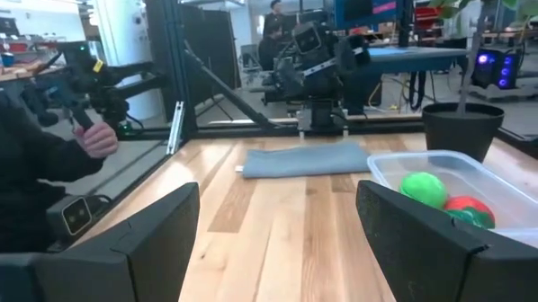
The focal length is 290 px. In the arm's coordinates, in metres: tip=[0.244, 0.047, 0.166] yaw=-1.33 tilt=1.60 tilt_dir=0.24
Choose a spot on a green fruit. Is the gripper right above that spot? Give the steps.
Green fruit: pixel (423, 188)
Spot straight below the gripper: below the picture
Error right in the picture ≈ 0.177 m
Error up in the picture ≈ 0.191 m
Picture right, in the arm's axes = (cos(yaw), sin(yaw)) = (cos(-1.33), sin(-1.33)) = (0.238, -0.971)
Picture up, in the arm's axes = (-sin(yaw), cos(yaw)) = (0.971, 0.238)
Move = error right × picture right + error up × picture up = 0.177 × (0.238, -0.971) + 0.191 × (0.971, 0.238) = (0.228, -0.126) m
Goal = tip + move = (0.244, 0.047) + (0.228, -0.126) = (0.472, -0.079) m
Distance to move = √(0.228² + (-0.126)²) = 0.260 m
Lined up (within 0.02 m)? 0.260 ≥ 0.02, so no
